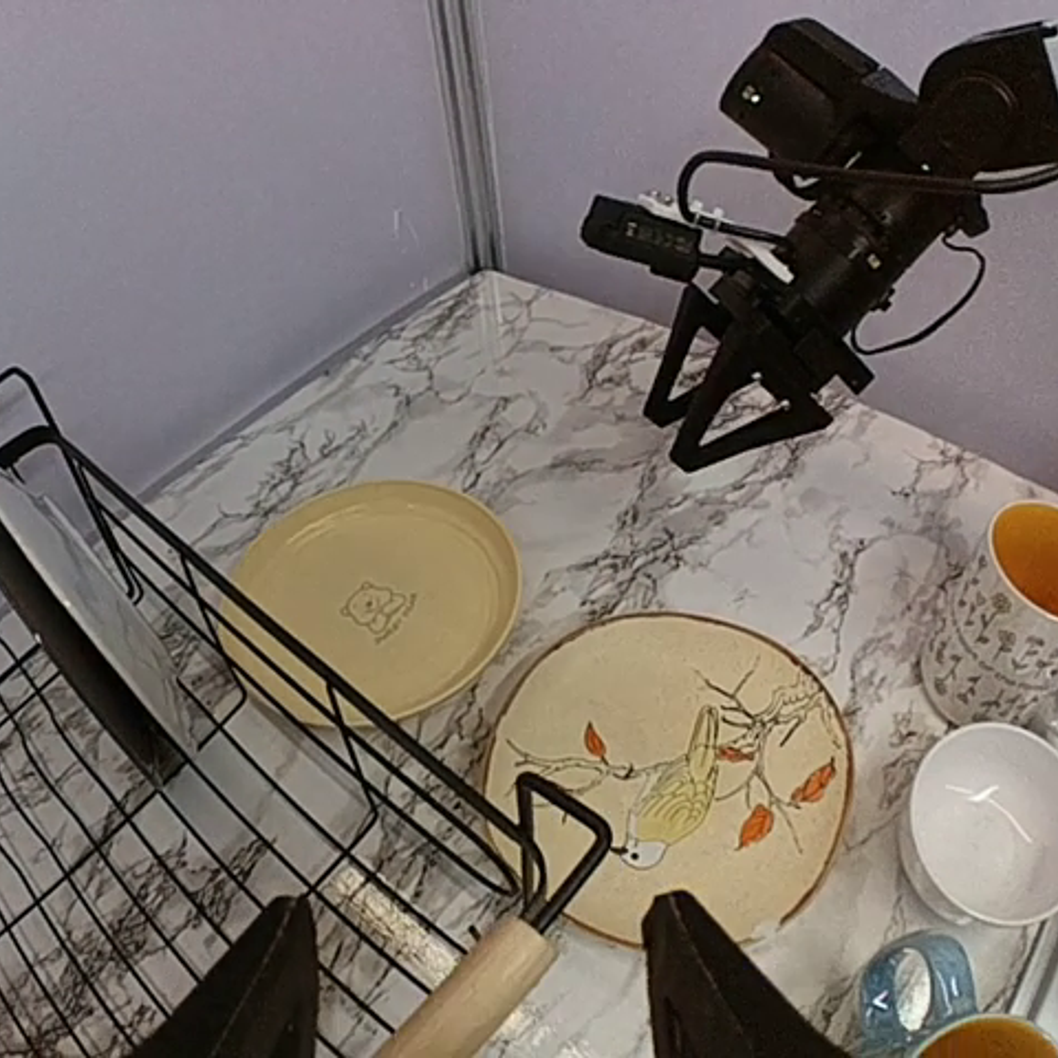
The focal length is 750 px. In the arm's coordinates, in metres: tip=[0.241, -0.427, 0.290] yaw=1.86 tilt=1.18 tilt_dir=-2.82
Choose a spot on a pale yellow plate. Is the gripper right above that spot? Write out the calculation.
Pale yellow plate: at (389, 574)
Spot straight below the gripper: (516, 1010)
Gap right in the picture ~ -0.086 m
Gap up in the picture ~ 0.308 m
Picture right, in the arm's axes = (cos(yaw), sin(yaw)) = (cos(1.86), sin(1.86)) = (-0.285, 0.958)
Picture up, in the arm's axes = (-sin(yaw), cos(yaw)) = (-0.958, -0.285)
Move = gap right * picture right + gap up * picture up = -0.086 * (-0.285, 0.958) + 0.308 * (-0.958, -0.285) = (-0.271, -0.170) m
Target = tip + move = (0.241, -0.427) + (-0.271, -0.170) = (-0.030, -0.597) m
Distance to move = sqrt((-0.271)**2 + (-0.170)**2) = 0.320 m
Lined up (within 0.02 m)? 0.320 >= 0.02, so no
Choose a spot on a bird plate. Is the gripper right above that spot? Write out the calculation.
Bird plate: at (677, 721)
Spot straight below the gripper: (516, 1010)
Gap right in the picture ~ 0.086 m
Gap up in the picture ~ 0.177 m
Picture right, in the arm's axes = (cos(yaw), sin(yaw)) = (cos(1.86), sin(1.86)) = (-0.285, 0.958)
Picture up, in the arm's axes = (-sin(yaw), cos(yaw)) = (-0.958, -0.285)
Move = gap right * picture right + gap up * picture up = 0.086 * (-0.285, 0.958) + 0.177 * (-0.958, -0.285) = (-0.194, 0.032) m
Target = tip + move = (0.241, -0.427) + (-0.194, 0.032) = (0.047, -0.395) m
Distance to move = sqrt((-0.194)**2 + 0.032**2) = 0.197 m
Lined up (within 0.02 m)? 0.197 >= 0.02, so no
